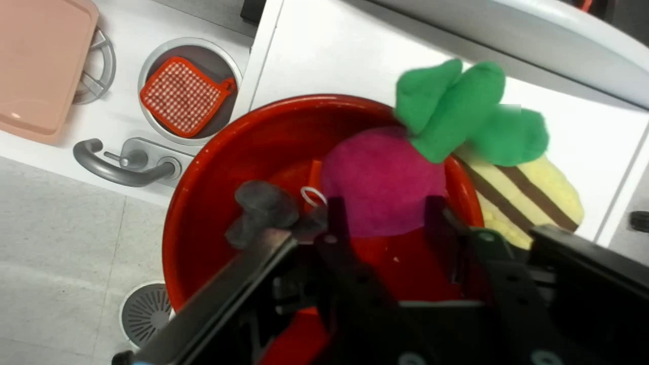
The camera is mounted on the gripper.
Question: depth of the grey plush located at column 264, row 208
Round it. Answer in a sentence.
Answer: The grey plush located at column 264, row 208 sits about 19 cm away.

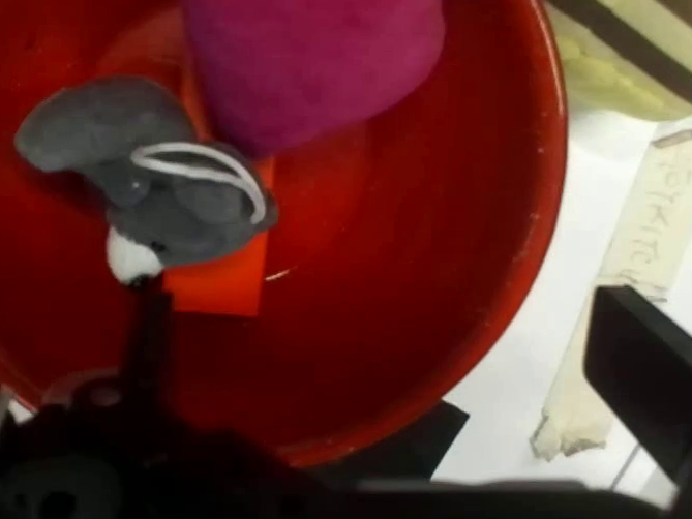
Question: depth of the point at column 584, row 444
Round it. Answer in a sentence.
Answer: The point at column 584, row 444 sits about 27 cm away.

